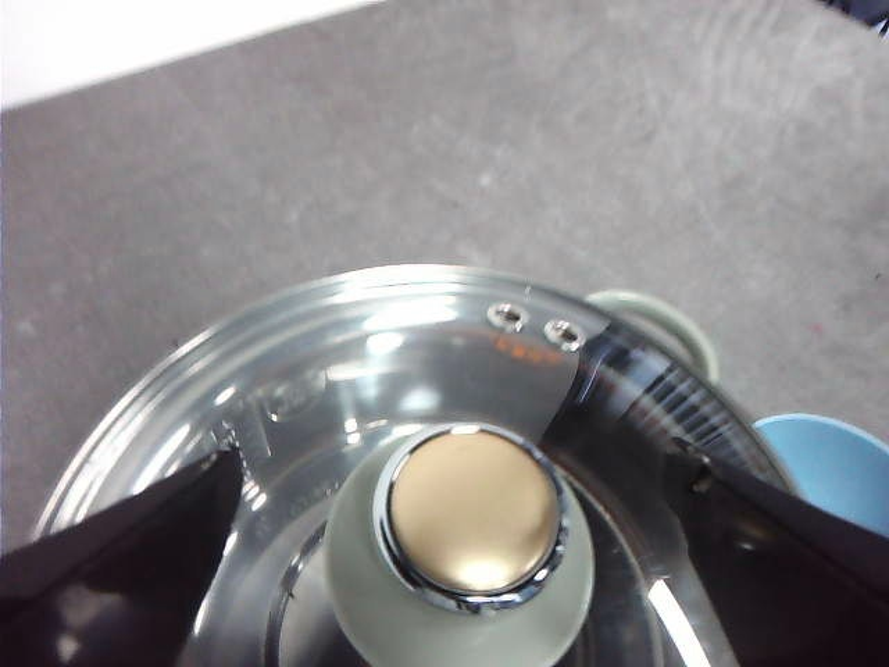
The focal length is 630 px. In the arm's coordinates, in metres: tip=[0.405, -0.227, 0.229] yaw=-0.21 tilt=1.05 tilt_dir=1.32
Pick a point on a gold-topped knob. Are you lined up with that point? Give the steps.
Gold-topped knob: pixel (474, 520)
Where the gripper would land if it went straight down: (449, 501)
Error right in the picture ~ 0.006 m
Error up in the picture ~ -0.005 m
Picture right, in the arm's axes = (cos(yaw), sin(yaw)) = (cos(-0.21), sin(-0.21)) = (0.978, -0.208)
Picture up, in the arm's axes = (-sin(yaw), cos(yaw)) = (0.208, 0.978)
Move = error right * picture right + error up * picture up = 0.006 * (0.978, -0.208) + (-0.005) * (0.208, 0.978) = (0.005, -0.006) m
Target = tip + move = (0.405, -0.227) + (0.005, -0.006) = (0.410, -0.233) m
Length of the move = sqrt(0.005**2 + (-0.006)**2) = 0.008 m
Lined up (within 0.02 m)? 0.008 < 0.02, so yes
